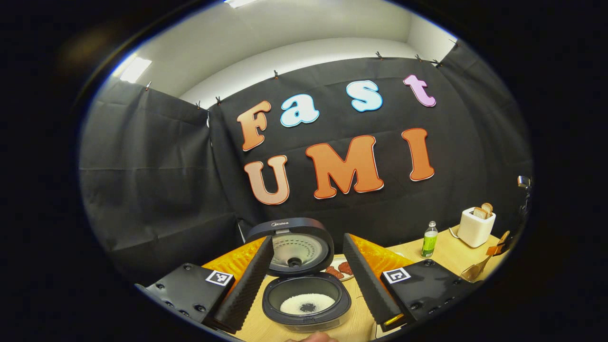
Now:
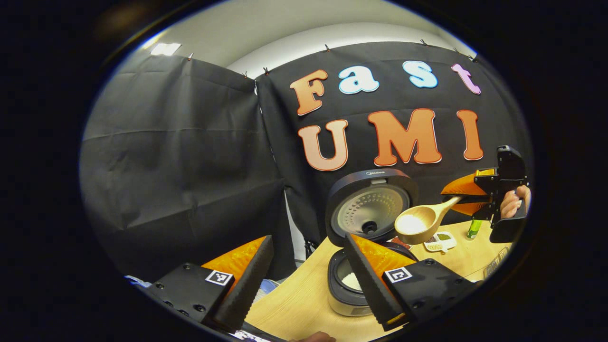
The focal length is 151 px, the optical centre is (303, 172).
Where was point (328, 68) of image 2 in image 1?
[272, 98]
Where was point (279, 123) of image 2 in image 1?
[228, 158]
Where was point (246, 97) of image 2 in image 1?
[198, 131]
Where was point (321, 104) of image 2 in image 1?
[264, 139]
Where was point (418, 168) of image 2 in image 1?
[359, 197]
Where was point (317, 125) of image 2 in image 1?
[260, 160]
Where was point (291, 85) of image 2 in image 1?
[238, 118]
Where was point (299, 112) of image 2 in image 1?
[244, 147]
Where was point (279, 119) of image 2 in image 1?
[228, 153]
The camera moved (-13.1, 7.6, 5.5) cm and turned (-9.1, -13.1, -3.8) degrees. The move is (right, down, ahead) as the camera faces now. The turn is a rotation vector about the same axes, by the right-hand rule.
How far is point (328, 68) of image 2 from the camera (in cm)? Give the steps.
In image 1: (272, 98)
Lens distortion: too large to triangulate
Estimated depth ≈ 75.8 cm
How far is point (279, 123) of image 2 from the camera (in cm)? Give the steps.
In image 1: (228, 158)
Lens distortion: too large to triangulate
Estimated depth ≈ 102.9 cm
